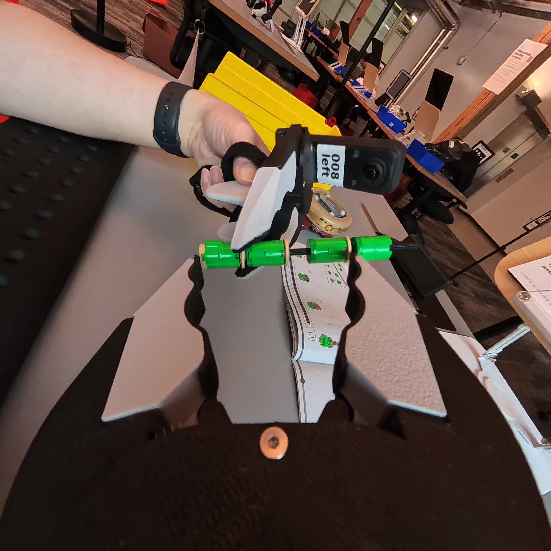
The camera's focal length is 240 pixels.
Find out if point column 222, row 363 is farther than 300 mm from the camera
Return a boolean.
false
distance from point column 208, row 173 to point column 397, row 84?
4464 mm
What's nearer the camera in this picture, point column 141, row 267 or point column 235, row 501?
point column 235, row 501
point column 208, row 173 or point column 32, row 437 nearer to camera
point column 32, row 437
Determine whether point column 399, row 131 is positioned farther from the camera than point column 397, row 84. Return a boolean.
false
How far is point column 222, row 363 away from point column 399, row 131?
3215 mm
